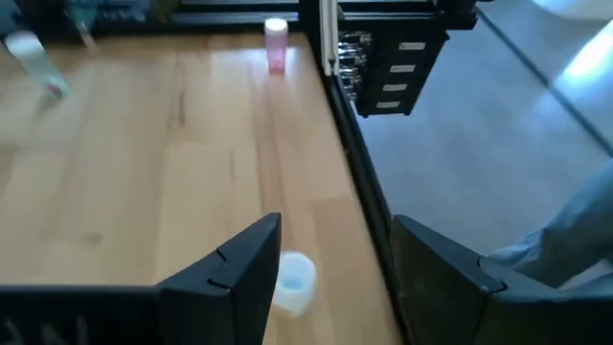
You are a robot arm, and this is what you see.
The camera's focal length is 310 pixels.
How far forward until the jaws are level with the pink bottle? Answer in cm.
Depth-wise, along the approach, the pink bottle lies in front of the fingers by 32.0 centimeters.
How far past the fingertips, in the pointing direction, is the white cap at pixel (24, 46)? Answer in cm.
Along the gripper's pointing direction, the white cap at pixel (24, 46) lies ahead of the fingertips by 23.7 centimeters.
To point the jaws dead-on at the pink bottle, how much should they move horizontally and vertically in the gripper frame? Answer in cm.
The alignment correction needed for the pink bottle in the gripper's frame is 5.3 centimeters to the left and 9.9 centimeters up.
In the wrist cam, what up/down offset separates the end effector's pointing axis from the white cap at pixel (24, 46)? Answer in cm.
Measured in the wrist cam image, the white cap at pixel (24, 46)'s vertical distance from the end effector's aim line is 7.2 centimeters up.
Identify whether the white cap at pixel (24, 46) is left or right of the gripper in the image.
Horizontally, the white cap at pixel (24, 46) is offset from the gripper to the left.
